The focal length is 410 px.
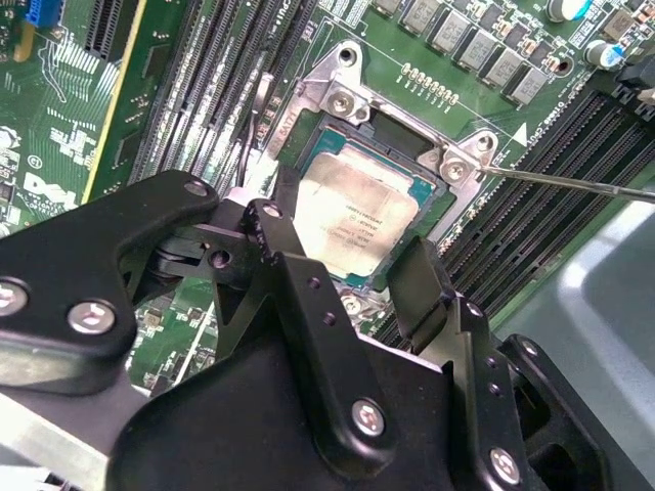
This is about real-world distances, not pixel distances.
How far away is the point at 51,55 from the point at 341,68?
9.5 cm

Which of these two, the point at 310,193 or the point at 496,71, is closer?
the point at 496,71

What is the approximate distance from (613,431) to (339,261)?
10.5 cm

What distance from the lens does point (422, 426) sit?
0.077 m

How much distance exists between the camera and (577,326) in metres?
0.153

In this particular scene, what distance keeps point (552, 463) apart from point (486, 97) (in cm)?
10.9

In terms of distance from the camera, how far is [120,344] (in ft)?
0.197

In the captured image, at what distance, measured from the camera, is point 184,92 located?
13.4 centimetres

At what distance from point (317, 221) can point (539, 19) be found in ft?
0.314

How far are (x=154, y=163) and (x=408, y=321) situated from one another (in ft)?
0.348

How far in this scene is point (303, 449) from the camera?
0.062 metres

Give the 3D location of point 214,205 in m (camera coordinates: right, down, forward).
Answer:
(-0.029, -0.010, 0.107)

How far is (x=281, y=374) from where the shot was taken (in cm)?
7.3

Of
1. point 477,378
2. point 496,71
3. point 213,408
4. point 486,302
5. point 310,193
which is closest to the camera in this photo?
point 213,408

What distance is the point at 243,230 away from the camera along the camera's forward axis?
112 mm

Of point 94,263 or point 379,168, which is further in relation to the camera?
point 379,168

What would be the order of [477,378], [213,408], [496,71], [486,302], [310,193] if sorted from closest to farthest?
[213,408] → [477,378] → [496,71] → [310,193] → [486,302]

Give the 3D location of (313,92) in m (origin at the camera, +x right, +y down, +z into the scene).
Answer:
(-0.004, -0.050, 0.134)

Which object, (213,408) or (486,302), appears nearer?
(213,408)

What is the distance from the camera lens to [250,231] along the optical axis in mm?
110

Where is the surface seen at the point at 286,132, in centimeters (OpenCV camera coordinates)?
(-1.4, -3.8, 14.2)

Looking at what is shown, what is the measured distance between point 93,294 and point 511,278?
156 mm

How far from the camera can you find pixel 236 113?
0.138m
